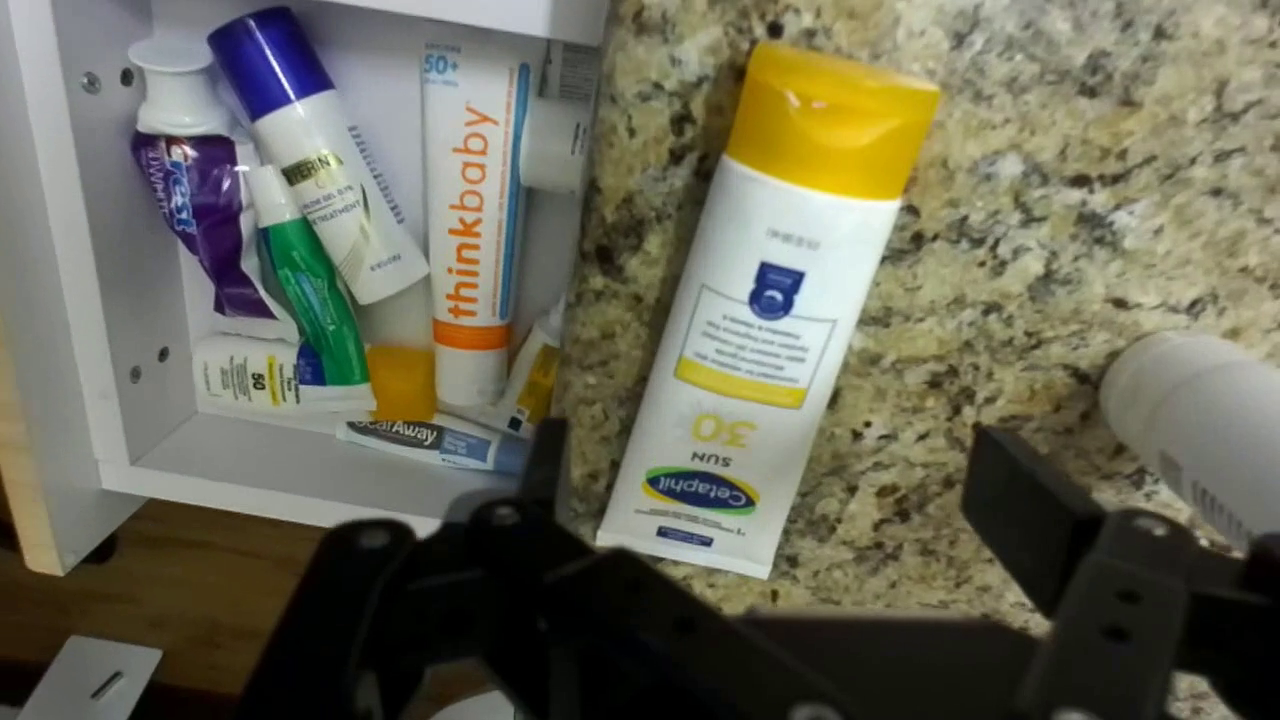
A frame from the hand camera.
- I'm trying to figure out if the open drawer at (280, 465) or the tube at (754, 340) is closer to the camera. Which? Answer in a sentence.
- Of the tube at (754, 340) and the open drawer at (280, 465), the one nearer the lens is the tube.
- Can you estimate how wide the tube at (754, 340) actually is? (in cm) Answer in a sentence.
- To fit around the tube at (754, 340), the fingers should spread 4.7cm.
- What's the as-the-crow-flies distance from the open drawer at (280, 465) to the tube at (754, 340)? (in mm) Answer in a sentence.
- Taking depth into account, the open drawer at (280, 465) and the tube at (754, 340) are 280mm apart.
